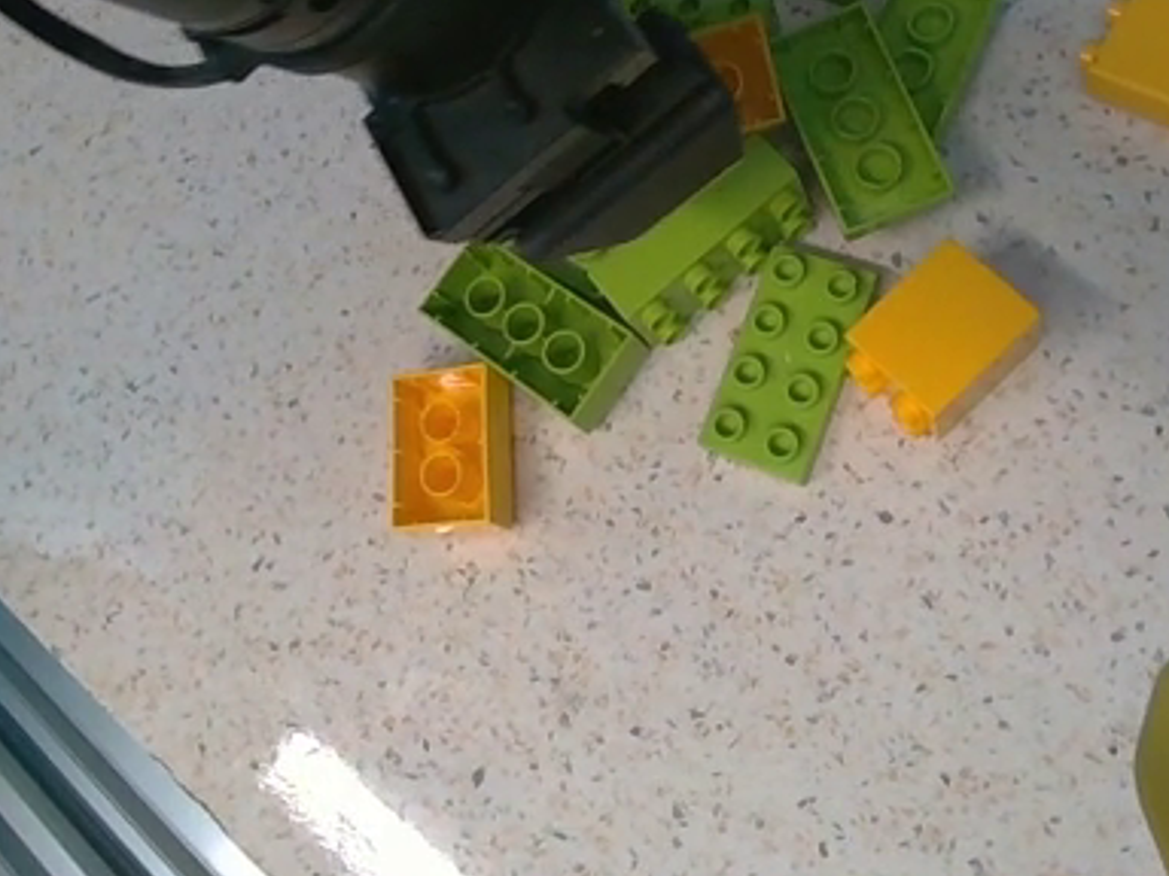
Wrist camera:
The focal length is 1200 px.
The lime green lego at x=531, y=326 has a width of 3cm.
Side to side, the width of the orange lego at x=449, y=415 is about 4cm.
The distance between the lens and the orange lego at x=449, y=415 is 36cm.
